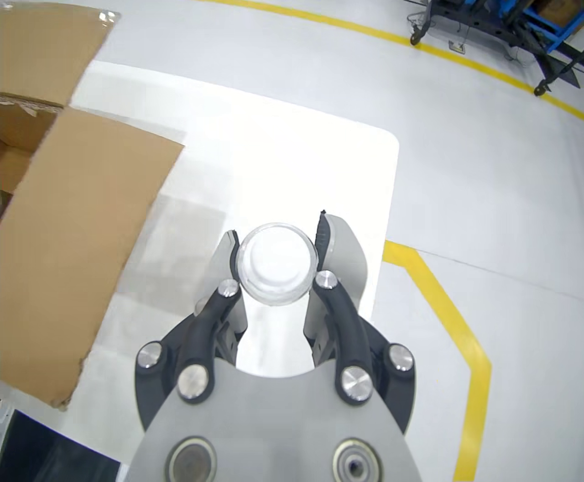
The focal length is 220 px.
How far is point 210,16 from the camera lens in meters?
1.299

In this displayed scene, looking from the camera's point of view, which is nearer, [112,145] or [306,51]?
[112,145]

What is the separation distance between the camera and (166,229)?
0.325 metres

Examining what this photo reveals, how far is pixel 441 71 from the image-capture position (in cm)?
126.9

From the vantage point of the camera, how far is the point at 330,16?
135.9 cm

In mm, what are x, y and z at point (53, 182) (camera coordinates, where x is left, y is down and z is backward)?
(192, -41, -171)

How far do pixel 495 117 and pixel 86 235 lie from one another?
1943 millimetres

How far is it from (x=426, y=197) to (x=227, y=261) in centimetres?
118.6

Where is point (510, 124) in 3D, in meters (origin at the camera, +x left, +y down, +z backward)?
(-1.434, -0.669, -1.210)

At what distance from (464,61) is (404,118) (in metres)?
0.776

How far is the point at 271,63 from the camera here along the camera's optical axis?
1.208 meters

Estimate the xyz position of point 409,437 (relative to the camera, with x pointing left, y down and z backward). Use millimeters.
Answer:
(-490, 790, -753)

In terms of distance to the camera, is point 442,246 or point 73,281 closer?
point 73,281

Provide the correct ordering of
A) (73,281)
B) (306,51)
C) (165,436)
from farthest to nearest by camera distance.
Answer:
(306,51), (73,281), (165,436)

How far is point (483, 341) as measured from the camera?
851mm

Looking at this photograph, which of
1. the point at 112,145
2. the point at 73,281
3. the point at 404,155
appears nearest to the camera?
the point at 73,281

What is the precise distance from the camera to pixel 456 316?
0.877 metres

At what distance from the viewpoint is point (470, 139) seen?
1144 millimetres

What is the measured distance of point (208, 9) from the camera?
4.330 feet

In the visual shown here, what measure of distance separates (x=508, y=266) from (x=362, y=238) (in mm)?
1153

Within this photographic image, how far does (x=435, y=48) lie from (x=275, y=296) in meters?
2.036

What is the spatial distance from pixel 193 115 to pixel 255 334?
374 millimetres

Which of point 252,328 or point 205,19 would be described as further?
point 205,19
